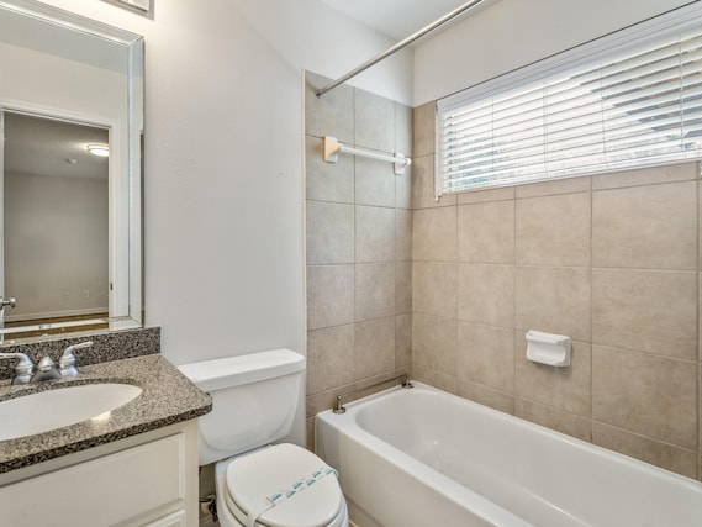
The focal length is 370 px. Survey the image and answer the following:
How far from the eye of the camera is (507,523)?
1.16 meters

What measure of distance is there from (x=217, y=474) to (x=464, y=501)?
87 centimetres

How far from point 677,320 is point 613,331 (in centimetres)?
21

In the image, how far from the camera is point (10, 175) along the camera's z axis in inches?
45.2

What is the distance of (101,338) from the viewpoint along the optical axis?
1245 millimetres

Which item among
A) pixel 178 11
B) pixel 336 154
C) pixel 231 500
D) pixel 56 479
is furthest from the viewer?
pixel 336 154

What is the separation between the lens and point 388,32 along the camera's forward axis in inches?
85.7

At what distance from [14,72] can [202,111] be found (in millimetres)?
590

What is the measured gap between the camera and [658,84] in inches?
59.6

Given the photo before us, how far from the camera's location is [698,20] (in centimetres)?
141

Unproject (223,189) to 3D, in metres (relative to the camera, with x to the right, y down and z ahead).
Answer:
(-0.54, -0.31, 1.55)

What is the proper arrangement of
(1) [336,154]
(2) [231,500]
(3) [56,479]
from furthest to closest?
(1) [336,154], (2) [231,500], (3) [56,479]

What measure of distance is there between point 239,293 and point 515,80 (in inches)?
67.5

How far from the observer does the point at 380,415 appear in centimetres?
205

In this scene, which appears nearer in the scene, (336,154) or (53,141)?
(53,141)

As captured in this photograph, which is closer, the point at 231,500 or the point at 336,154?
the point at 231,500

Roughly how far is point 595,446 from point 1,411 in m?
2.15

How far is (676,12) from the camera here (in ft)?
4.72

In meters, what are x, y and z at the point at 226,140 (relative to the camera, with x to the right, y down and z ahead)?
(-0.53, -0.53, 1.56)

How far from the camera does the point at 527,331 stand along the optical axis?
1.87 metres

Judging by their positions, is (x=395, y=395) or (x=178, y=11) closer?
(x=178, y=11)

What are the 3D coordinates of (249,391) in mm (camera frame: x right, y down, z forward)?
(-396, 500, 1430)

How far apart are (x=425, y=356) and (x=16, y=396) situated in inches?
76.4
